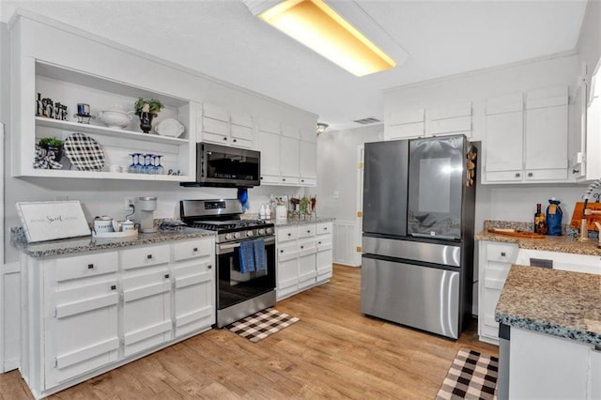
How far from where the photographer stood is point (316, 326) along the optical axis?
3.12 meters

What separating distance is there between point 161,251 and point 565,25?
354 cm

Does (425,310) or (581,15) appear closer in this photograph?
(581,15)

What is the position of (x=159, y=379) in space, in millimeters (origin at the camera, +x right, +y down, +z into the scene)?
(-992, 1262, 2211)

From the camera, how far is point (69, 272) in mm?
2055

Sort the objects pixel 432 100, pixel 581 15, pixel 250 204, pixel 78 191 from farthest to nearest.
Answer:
pixel 250 204 > pixel 432 100 > pixel 78 191 > pixel 581 15

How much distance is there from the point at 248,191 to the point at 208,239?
1.37 meters

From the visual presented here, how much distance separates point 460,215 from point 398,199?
0.56 meters

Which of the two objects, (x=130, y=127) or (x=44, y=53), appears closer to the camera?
(x=44, y=53)

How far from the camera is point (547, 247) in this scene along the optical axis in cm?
231

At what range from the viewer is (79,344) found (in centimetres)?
211

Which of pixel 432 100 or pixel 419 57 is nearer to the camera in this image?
pixel 419 57

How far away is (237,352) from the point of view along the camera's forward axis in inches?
102

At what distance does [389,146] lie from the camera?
10.4 ft

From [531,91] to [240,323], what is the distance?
3.53 meters

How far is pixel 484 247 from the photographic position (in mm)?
2795

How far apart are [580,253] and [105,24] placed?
3.80 metres

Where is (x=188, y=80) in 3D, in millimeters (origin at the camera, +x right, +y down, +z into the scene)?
(-1124, -1199, 3154)

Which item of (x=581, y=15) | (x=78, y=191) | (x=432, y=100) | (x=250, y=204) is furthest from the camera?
(x=250, y=204)

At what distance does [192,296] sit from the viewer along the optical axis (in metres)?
2.78

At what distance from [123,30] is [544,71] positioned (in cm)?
364

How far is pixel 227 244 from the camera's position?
3.03 metres

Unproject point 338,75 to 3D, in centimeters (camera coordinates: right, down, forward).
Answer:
(39, -129, 327)
